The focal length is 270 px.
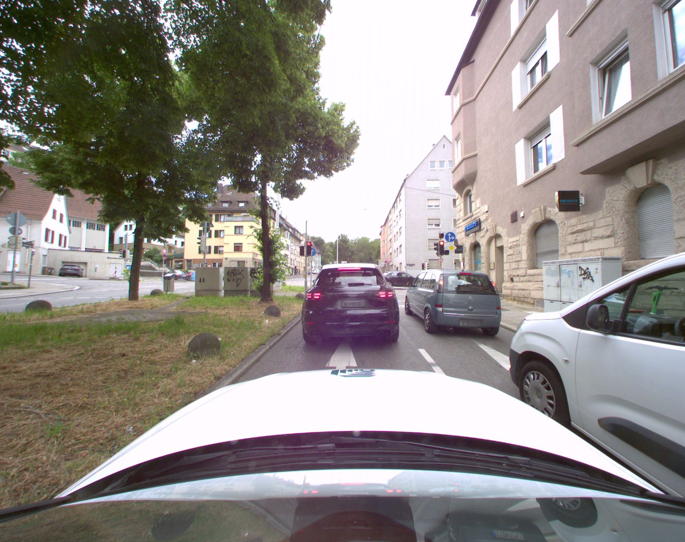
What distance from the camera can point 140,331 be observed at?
5110 millimetres

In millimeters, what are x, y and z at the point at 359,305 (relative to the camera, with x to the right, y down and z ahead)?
(324, 620, 4968)

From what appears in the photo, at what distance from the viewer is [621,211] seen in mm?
6692

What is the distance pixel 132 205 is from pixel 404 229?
1313 inches

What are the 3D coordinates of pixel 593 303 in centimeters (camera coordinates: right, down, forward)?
(198, 25, 207)

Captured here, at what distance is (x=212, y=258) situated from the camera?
51088 mm

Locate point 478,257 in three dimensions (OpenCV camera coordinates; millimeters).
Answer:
(8119, -820, 15874)

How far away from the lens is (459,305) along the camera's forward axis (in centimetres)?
613

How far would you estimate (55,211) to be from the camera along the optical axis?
3513 cm

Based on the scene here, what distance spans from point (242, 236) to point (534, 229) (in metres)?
45.1

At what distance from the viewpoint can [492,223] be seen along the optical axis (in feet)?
42.9

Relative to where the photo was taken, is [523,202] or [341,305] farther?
[523,202]

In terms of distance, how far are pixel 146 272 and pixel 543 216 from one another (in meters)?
49.4

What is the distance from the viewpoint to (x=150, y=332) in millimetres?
5294

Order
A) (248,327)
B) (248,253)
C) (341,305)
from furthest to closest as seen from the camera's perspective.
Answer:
(248,253), (248,327), (341,305)

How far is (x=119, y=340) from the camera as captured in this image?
4.67 metres

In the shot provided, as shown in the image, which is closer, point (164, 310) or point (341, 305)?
point (341, 305)

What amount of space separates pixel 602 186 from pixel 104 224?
1516cm

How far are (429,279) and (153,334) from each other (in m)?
6.04

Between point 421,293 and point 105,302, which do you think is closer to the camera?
point 421,293

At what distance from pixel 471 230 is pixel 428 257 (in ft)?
68.0

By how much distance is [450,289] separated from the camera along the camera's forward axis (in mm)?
6204

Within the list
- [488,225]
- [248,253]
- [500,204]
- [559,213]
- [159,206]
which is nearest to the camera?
[559,213]
